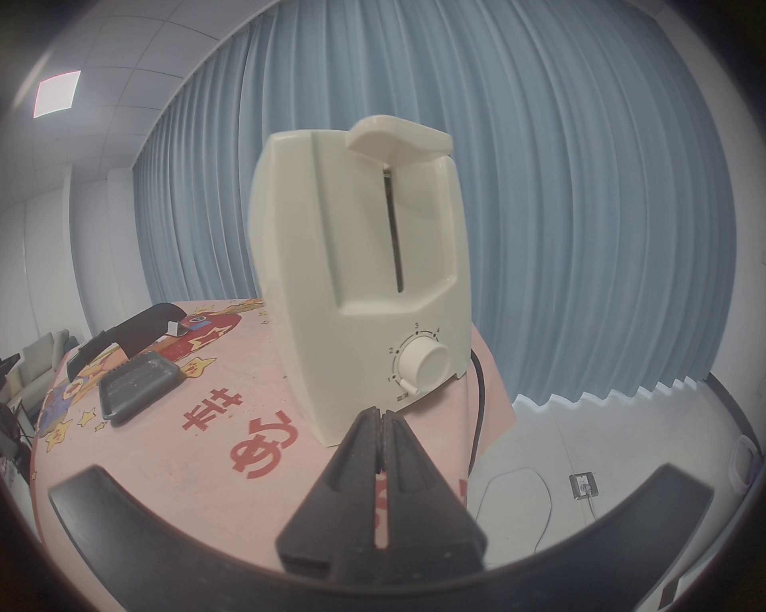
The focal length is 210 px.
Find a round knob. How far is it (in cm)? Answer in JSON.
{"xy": [424, 360], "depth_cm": 10.4}
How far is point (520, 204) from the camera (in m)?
0.685
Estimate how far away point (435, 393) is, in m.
0.140
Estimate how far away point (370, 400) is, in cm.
10.9
